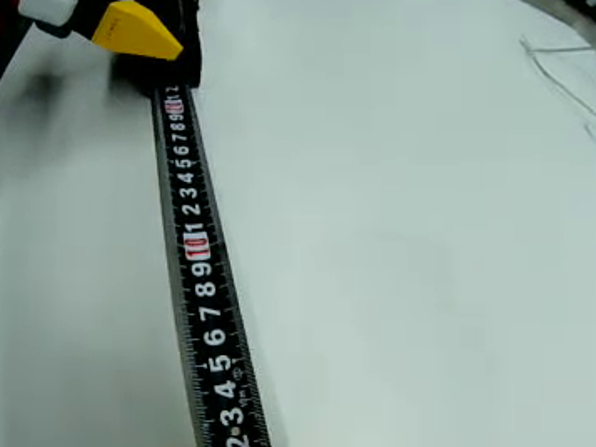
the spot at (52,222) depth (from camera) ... 15.4 cm
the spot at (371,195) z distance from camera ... 18.0 cm
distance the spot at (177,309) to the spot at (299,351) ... 5.1 cm
